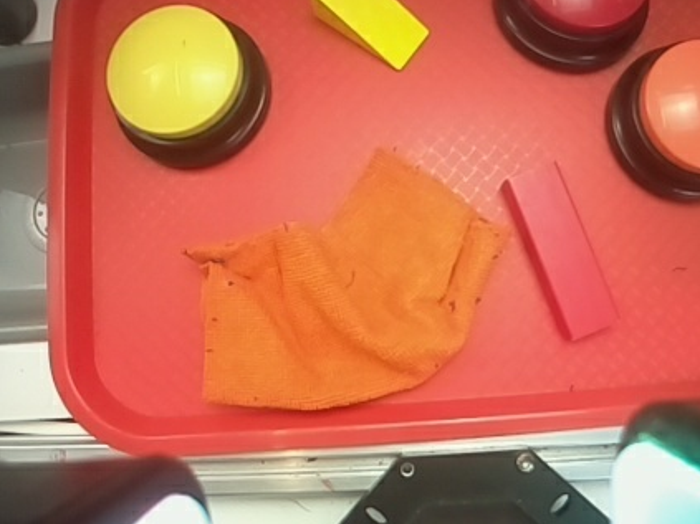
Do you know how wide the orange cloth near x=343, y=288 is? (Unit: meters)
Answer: ~0.096 m.
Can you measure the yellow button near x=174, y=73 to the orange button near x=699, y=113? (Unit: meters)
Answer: ~0.270 m.
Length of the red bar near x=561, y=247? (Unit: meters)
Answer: ~0.092 m.
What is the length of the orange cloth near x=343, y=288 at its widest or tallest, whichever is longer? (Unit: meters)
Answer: ~0.169 m.
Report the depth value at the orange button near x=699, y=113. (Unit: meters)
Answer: ~0.278 m.
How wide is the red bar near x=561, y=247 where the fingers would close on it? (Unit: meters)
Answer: ~0.032 m.
